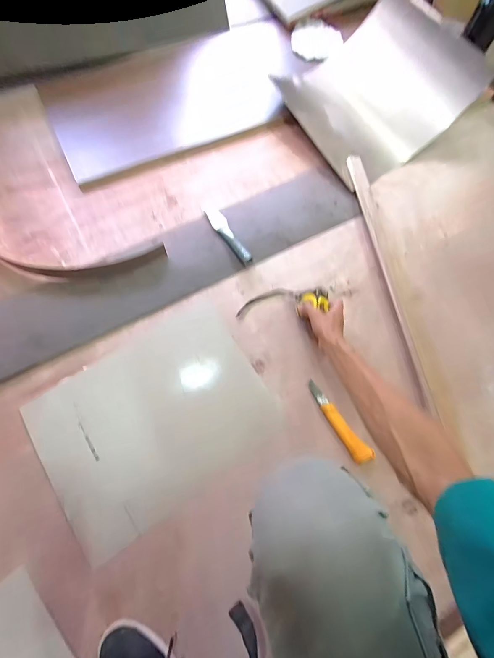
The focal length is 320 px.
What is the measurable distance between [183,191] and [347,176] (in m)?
0.445

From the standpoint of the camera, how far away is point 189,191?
33.15 inches

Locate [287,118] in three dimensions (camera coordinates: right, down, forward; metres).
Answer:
(0.113, -0.587, 0.902)

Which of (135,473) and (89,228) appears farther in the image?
(89,228)

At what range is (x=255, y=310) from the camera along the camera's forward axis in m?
0.736

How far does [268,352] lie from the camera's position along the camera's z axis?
2.311 feet

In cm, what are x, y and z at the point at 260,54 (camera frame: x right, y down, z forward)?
(4.1, -85.8, 101.0)

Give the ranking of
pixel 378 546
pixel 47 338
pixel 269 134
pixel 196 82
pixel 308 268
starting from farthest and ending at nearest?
1. pixel 196 82
2. pixel 269 134
3. pixel 308 268
4. pixel 47 338
5. pixel 378 546

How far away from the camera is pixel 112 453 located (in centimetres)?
63.0

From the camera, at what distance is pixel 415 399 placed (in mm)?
669

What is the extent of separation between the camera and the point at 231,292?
2.466 ft

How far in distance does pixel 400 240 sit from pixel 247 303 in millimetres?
442

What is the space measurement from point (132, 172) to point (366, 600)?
0.971 m

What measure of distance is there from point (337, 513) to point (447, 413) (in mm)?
559

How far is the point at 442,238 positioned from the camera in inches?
32.88

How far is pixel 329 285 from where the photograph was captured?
0.780 m

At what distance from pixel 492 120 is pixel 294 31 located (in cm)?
68.0

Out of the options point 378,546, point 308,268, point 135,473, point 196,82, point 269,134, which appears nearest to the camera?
point 378,546

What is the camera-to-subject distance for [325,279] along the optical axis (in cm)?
78.4

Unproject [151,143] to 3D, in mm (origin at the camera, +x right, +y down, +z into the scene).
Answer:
(-272, -529, 922)

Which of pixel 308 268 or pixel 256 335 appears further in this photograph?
pixel 308 268

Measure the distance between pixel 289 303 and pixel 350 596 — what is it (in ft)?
1.915

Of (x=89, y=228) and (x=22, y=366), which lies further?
(x=89, y=228)
